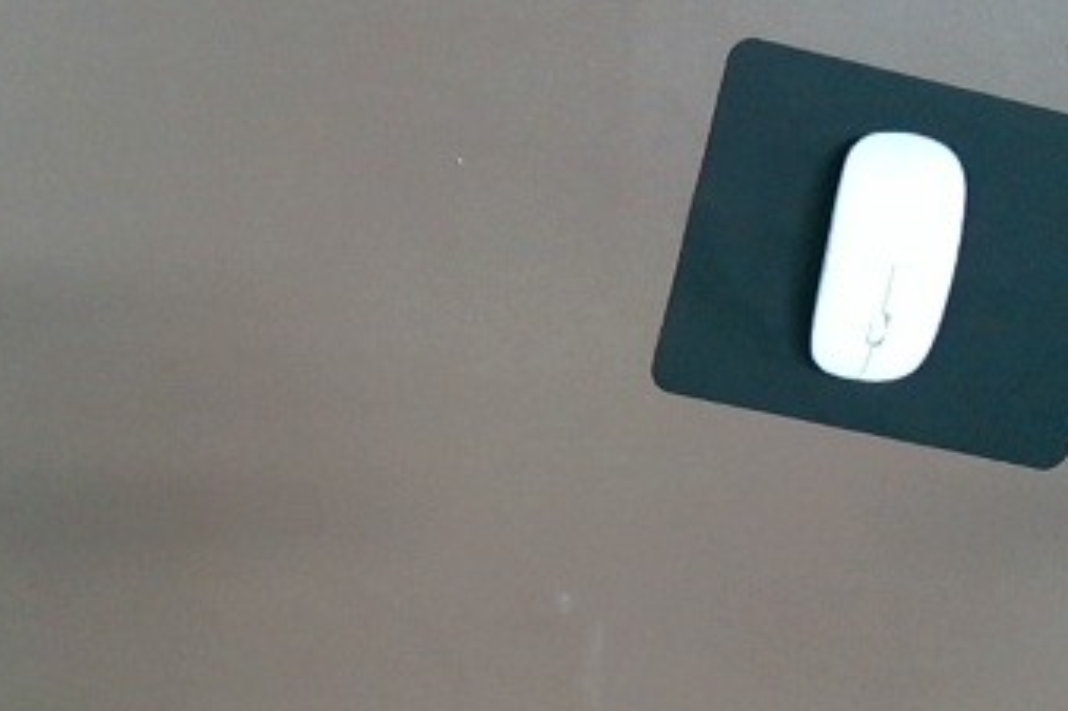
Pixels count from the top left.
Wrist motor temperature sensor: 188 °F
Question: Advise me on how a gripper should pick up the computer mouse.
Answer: Grip it gently across its narrower sides and lift straight up, since its smooth shell could slip.

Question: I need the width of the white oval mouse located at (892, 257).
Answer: It's about 2.3 in across.

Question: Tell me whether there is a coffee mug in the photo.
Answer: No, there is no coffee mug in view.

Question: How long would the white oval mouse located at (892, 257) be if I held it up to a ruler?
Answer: About 4.4 in.

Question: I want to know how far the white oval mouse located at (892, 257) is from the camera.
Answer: I'd say 21.4 in.

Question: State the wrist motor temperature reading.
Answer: 188 °F

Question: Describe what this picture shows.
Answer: A white computer mouse rests on a dark mouse pad on a plain greyish-brown surface.

